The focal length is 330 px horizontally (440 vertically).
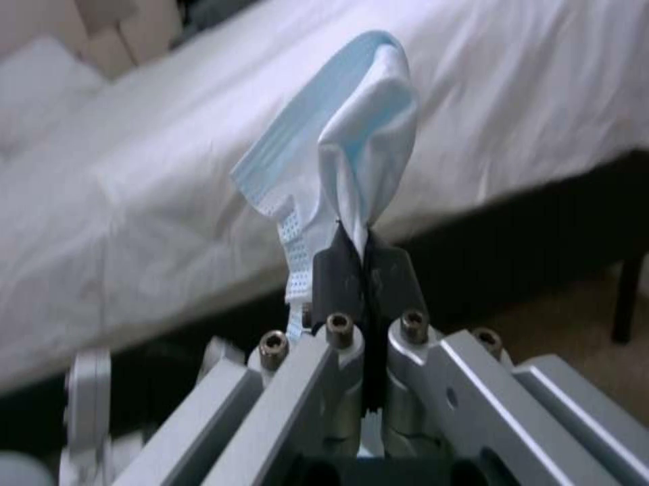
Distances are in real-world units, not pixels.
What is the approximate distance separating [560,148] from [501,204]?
0.284ft

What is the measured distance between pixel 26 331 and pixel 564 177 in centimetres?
84.3

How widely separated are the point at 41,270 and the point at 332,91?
60.8 cm

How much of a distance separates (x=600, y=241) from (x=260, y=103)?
1.712 ft

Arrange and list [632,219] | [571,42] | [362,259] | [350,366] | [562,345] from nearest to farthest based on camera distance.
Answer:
[350,366] → [362,259] → [571,42] → [632,219] → [562,345]

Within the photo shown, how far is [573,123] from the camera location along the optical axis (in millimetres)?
399

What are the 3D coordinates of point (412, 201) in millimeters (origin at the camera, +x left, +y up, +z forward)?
(-114, 39, 440)

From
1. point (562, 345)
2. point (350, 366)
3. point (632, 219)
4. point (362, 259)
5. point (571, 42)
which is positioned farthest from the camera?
point (562, 345)

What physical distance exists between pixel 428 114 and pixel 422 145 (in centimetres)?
2.9

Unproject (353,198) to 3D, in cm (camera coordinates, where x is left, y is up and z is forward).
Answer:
(-1.0, 1.2, 12.6)

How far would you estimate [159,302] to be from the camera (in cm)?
51.4

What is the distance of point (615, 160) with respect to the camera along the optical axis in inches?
17.16

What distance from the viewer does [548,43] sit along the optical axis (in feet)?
1.256

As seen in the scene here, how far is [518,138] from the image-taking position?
0.405m

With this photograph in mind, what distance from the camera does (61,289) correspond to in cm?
53.1

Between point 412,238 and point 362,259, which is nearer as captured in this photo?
point 362,259

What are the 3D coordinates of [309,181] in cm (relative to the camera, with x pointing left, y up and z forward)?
(0.8, 1.9, 14.4)

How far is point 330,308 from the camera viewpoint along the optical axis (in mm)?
102

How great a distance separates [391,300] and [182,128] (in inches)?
20.31

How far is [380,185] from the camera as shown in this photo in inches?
5.03

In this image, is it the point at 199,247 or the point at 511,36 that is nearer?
the point at 511,36

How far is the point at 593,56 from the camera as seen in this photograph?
381 mm
